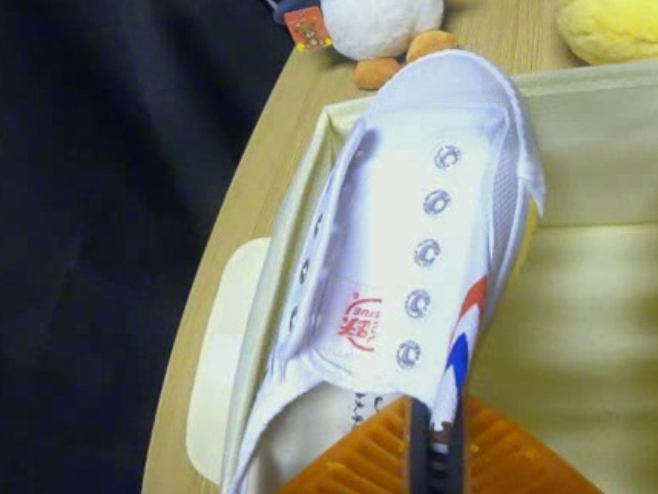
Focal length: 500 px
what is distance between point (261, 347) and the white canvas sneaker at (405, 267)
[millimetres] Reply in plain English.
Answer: Straight-line distance, point (261, 347) to the white canvas sneaker at (405, 267): 84 millimetres.
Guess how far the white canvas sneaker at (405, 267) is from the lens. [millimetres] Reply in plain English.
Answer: The estimated depth of the white canvas sneaker at (405, 267) from the camera is 159 millimetres.
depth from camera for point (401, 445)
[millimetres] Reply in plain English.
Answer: The camera is separated from point (401, 445) by 116 millimetres.
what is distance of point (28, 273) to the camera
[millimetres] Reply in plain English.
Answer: The estimated depth of point (28, 273) from the camera is 673 millimetres.
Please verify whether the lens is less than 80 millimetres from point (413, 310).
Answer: No
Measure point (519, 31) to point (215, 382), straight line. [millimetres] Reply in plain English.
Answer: Going straight from point (519, 31) to point (215, 382) covers 487 millimetres.
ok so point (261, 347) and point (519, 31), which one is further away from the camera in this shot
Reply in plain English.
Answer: Given point (261, 347) and point (519, 31), the farther one from the lens is point (519, 31).
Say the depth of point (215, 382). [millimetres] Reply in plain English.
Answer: Point (215, 382) appears at a camera distance of 445 millimetres.
